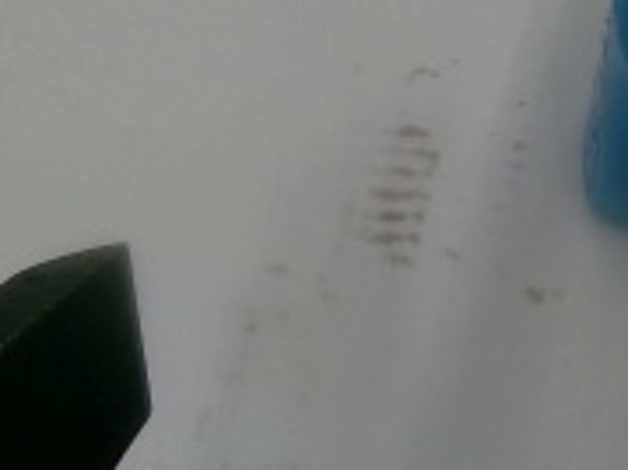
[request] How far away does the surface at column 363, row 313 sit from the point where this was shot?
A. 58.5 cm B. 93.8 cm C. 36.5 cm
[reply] C.
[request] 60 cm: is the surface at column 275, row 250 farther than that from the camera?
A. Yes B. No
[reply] B.
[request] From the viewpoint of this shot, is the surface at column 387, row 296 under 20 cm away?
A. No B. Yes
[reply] A.
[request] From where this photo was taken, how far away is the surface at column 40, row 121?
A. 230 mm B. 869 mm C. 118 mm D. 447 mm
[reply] D.
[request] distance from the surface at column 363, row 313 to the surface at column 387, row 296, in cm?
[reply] 1.4 cm.
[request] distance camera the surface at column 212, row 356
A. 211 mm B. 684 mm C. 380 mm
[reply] C.
